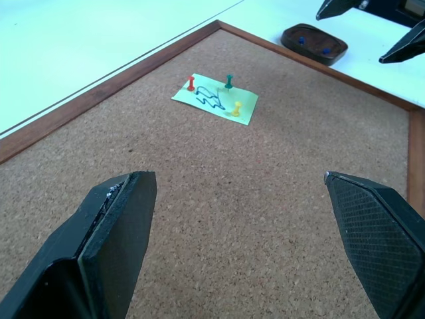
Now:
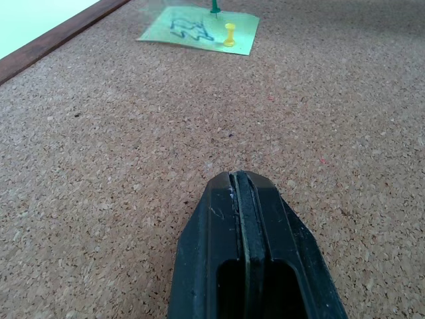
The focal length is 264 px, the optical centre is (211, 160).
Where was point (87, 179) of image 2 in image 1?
hidden
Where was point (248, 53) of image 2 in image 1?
[247, 123]
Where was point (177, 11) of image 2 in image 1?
[201, 80]
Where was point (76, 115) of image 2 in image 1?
[130, 151]
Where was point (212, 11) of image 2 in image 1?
[226, 86]
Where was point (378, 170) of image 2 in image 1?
[314, 219]
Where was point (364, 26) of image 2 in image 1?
[327, 116]
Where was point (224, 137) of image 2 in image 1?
[225, 183]
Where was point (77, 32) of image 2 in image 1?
[128, 84]
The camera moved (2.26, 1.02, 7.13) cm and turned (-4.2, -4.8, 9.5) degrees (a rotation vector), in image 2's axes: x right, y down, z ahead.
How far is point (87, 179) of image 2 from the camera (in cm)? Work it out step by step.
Match in image 1: hidden, so can't triangulate
Depth by eye ≈ 11.2 cm
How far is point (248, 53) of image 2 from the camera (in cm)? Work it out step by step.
Match in image 1: (247, 123)
Lens distortion: small
Without the rotation = (247, 123) rotated by (4.2, 4.8, -9.5) degrees = (262, 95)
Parallax in y = 95 - 53 = 42 px
Pixels from centre = 95 - 160 = -65 px
Depth = (focal length * move down - pixels from centre * move ahead) / parallax = (264 * 1.02 - (-65) * 7.13) / 42 = (269.28 - (-463.45)) / 42 = 732.73 / 42 = 17.4 cm
